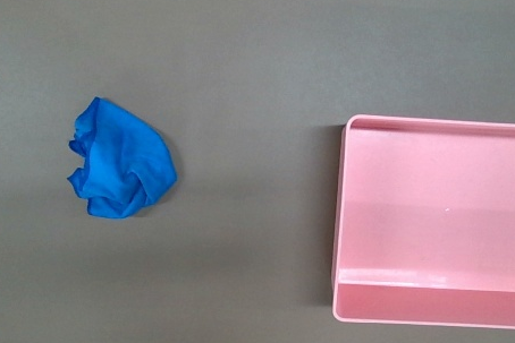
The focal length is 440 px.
If each half of the frame held a separate inventory, which half's inventory, right or left, would contain the cloth at (127, 172)?
Left
Scanning sideways across the image, starting from which edge, right or left, would the pink bin at (472, 223) turn up later?
Left
